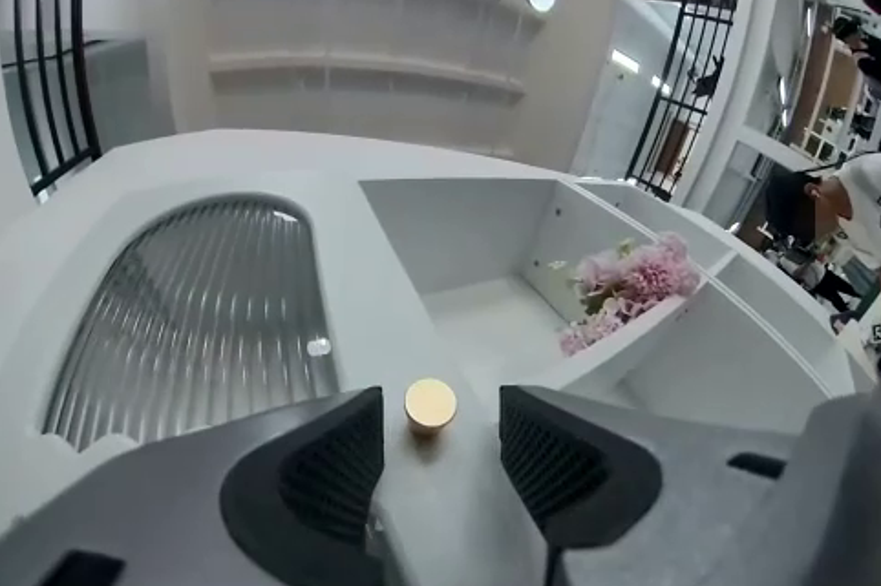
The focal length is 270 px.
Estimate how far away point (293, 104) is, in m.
3.493
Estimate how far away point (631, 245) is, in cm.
28.9
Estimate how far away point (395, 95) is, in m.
4.027
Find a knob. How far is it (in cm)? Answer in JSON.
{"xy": [428, 408], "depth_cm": 10.3}
